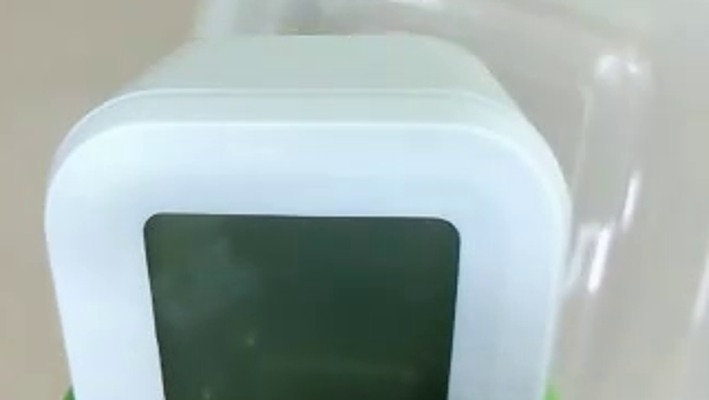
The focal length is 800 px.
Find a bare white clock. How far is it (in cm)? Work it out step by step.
Location: (303, 328)
Edges: (65, 343), (551, 343)
Size in pixels = 551 - 65 = 486 px
True size ≈ 6.1 cm
Distance = focal length · true size / size in pixels = 800 · 6.1 / 486 = 10.0 cm
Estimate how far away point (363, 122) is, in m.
0.085
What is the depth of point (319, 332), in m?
0.094
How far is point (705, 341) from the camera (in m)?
0.270
